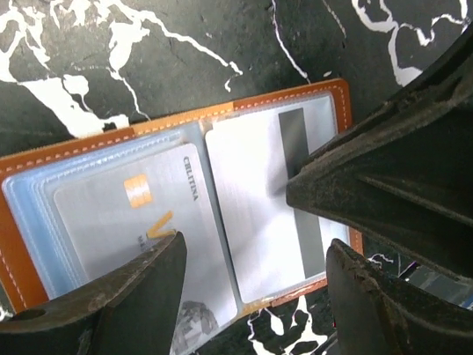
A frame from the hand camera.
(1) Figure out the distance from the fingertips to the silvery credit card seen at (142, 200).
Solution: roughly 47 mm
